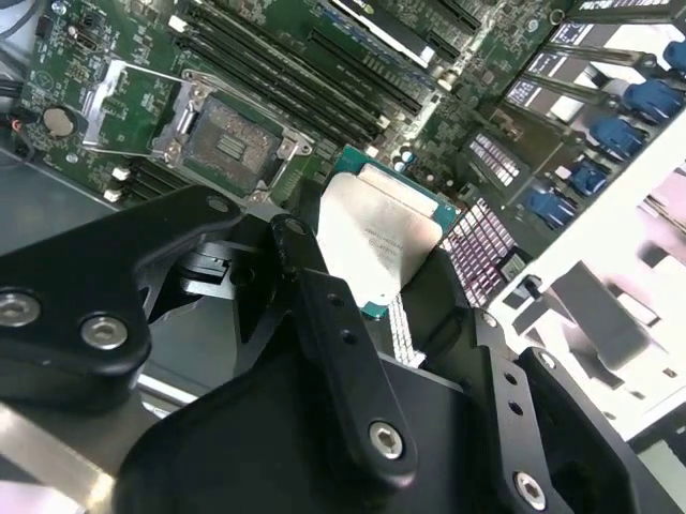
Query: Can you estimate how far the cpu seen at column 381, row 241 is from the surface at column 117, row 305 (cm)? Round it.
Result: roughly 9cm
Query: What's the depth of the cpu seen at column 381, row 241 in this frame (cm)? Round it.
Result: I'd say 15cm.
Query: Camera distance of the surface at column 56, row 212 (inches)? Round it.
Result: Maybe 12in.
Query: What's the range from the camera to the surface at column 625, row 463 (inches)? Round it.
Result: 3in.
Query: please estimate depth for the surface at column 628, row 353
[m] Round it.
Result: About 0.25m.
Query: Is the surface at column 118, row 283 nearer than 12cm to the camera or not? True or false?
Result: True
